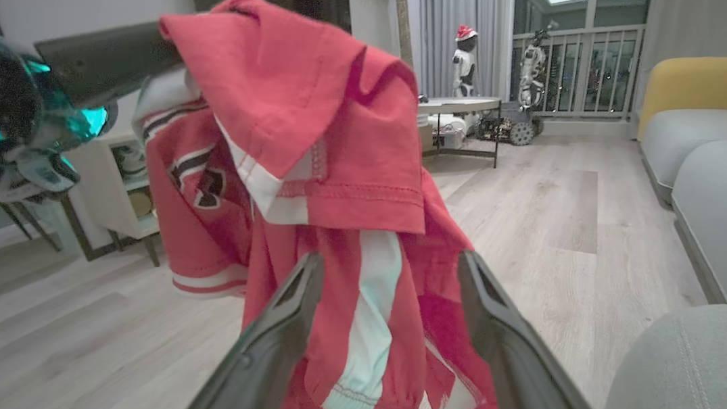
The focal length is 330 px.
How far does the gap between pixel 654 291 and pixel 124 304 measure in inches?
65.31

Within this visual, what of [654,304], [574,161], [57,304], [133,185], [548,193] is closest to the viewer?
[654,304]

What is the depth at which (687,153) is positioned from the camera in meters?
1.298

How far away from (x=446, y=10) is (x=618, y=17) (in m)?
1.602

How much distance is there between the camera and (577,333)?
80.5 cm

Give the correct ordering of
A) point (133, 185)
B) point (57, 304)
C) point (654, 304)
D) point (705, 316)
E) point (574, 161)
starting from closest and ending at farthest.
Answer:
point (705, 316) < point (654, 304) < point (57, 304) < point (133, 185) < point (574, 161)

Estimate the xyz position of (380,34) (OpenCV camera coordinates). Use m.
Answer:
(0.150, -1.469, 2.911)

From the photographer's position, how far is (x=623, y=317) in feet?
2.746

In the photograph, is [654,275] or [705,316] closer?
[705,316]

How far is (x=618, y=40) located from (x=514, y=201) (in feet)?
8.307

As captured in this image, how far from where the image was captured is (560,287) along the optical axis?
3.221ft

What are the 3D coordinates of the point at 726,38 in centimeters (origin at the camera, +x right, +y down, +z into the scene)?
(268.5, -123.9, 222.7)

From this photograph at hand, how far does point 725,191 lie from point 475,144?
2.233m

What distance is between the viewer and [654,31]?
8.488ft

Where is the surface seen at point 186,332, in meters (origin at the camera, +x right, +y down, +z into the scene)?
(-0.494, 0.363, 0.979)

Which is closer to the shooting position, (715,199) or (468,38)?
(715,199)

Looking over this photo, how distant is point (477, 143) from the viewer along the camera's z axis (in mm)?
3087

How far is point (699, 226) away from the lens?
3.170ft

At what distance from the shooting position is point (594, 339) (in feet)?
2.565

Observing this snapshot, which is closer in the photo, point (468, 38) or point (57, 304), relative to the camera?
point (57, 304)

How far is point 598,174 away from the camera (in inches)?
77.51

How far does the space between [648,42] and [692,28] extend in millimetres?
301

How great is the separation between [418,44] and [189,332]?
3372 mm
